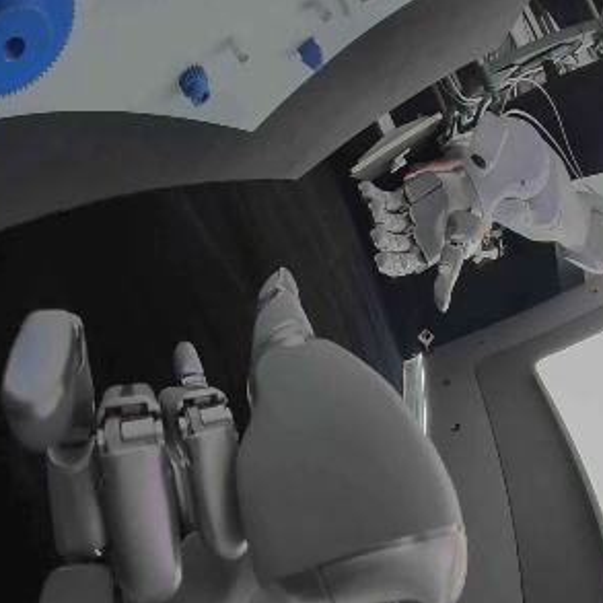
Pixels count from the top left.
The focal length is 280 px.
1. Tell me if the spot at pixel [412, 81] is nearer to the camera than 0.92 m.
Yes
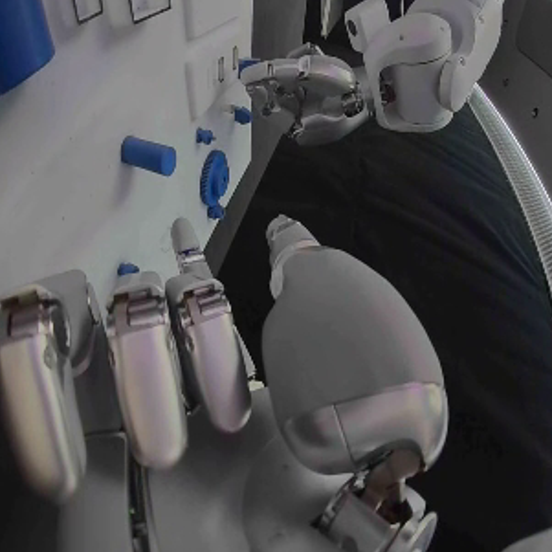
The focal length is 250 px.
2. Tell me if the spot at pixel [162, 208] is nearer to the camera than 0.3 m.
Yes
